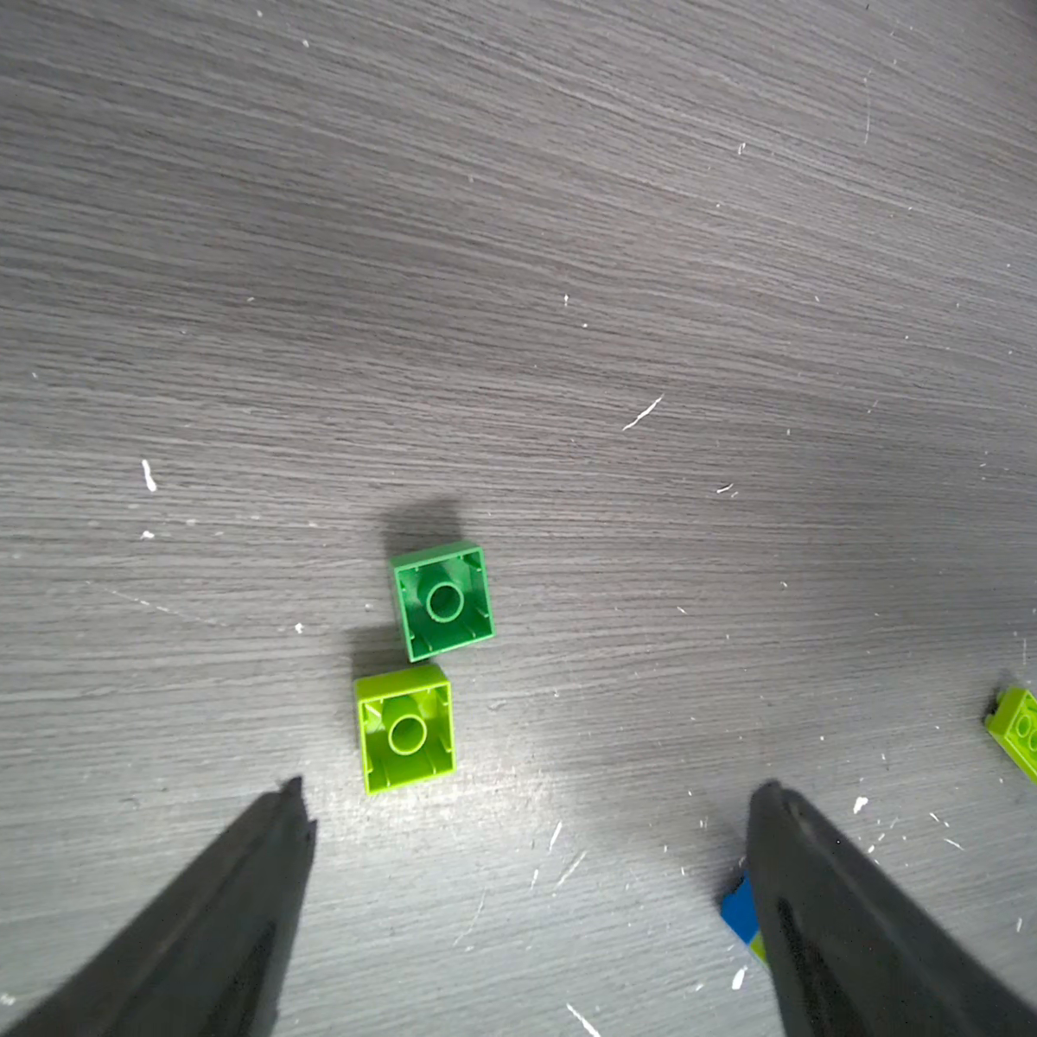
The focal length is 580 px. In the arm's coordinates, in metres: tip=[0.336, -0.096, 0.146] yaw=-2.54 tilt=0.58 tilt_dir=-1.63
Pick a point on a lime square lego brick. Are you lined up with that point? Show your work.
Lime square lego brick: at (407, 725)
Where the gripper would land: (385, 636)
Gap right in the picture ≈ 0.006 m
Gap up in the picture ≈ -0.028 m
Picture right, in the arm's axes = (cos(yaw), sin(yaw)) = (cos(-2.54), sin(-2.54)) = (-0.824, -0.566)
Picture up, in the arm's axes = (-sin(yaw), cos(yaw)) = (0.566, -0.824)
Move = gap right × picture right + gap up × picture up = 0.006 × (-0.824, -0.566) + (-0.028) × (0.566, -0.824) = (-0.021, 0.020) m
Target = tip + move = (0.336, -0.096) + (-0.021, 0.020) = (0.315, -0.076) m
Length of the move = √((-0.021)² + 0.020²) = 0.029 m
Lined up (within 0.02 m)? 0.029 ≥ 0.02, so no
